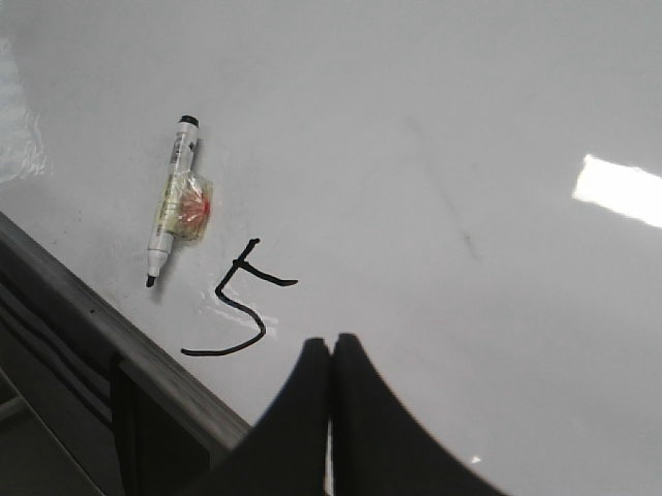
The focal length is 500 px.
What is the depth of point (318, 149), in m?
0.352
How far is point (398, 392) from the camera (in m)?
0.279
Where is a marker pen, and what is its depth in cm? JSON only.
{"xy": [181, 156], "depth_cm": 36.6}
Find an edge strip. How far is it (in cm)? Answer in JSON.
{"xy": [115, 346], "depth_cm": 35.8}
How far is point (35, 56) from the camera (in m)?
0.521
